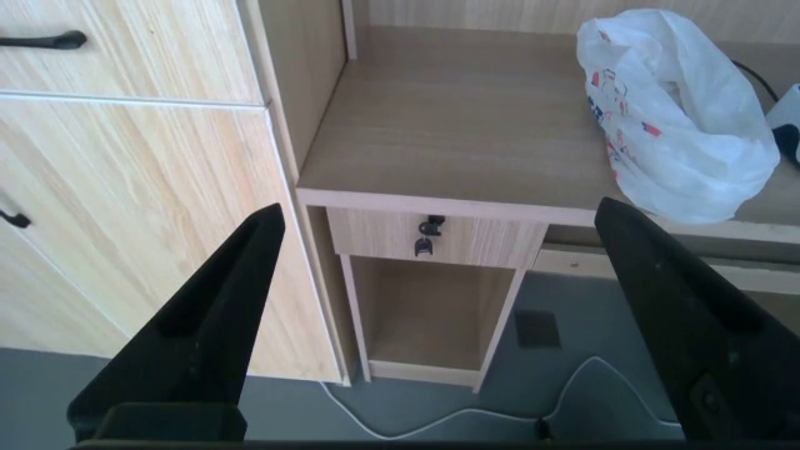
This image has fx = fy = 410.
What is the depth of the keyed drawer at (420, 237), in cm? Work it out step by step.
Actual span ≈ 29.3 cm
Opposite edges: (331, 231), (539, 246)
Span in the image = √((539 - 331)² + (246 - 231)²) = 209 px
Distance = focal length × actual span / span in the image = 410 × 29.3 / 209 = 57.5 cm
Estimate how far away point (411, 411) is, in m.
1.036
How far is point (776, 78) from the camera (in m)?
0.677
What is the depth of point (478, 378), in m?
0.985
